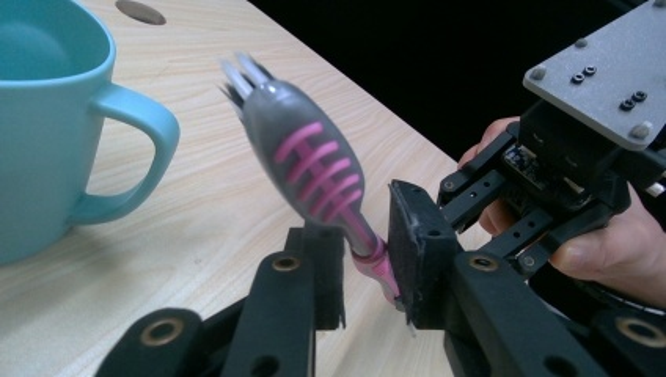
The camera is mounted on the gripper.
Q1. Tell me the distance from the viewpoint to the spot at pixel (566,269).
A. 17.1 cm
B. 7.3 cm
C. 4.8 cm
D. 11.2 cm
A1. A. 17.1 cm

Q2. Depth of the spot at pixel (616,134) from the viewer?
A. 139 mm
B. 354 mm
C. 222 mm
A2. A. 139 mm

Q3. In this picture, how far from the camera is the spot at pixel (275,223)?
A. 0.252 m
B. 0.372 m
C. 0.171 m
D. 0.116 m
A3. A. 0.252 m

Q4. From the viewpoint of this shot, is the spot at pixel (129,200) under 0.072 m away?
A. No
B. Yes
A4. A. No

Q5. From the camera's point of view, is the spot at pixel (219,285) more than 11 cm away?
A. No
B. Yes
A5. B. Yes

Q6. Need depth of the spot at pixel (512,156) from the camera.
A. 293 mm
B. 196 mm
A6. B. 196 mm

